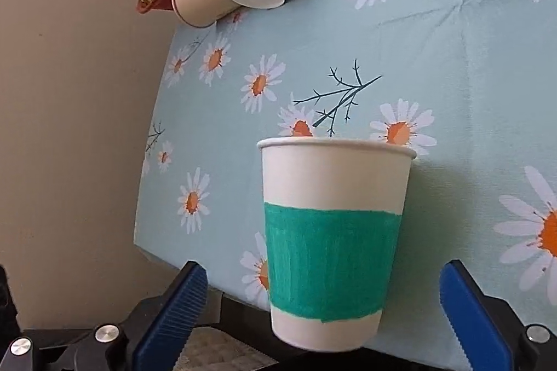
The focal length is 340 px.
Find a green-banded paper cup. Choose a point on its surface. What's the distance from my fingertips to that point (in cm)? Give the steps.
Where the fingertips would meet: pixel (323, 271), depth ≈ 12.9 cm
Green-banded paper cup: pixel (332, 193), depth ≈ 12.9 cm
Ahead = object depth - fingertip depth = 12.9 - 12.9 = 0.0 cm
Right of the fingertips ≈ 0.3 cm
Down from the fingertips ≈ -3.1 cm
Straight-line distance = √(ahead² + right² + down²) = √(0.0² + 0.3² + (-3.1)²) = 3.1 cm
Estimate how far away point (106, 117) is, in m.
0.61
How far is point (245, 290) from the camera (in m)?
0.24
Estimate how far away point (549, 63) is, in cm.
13.2
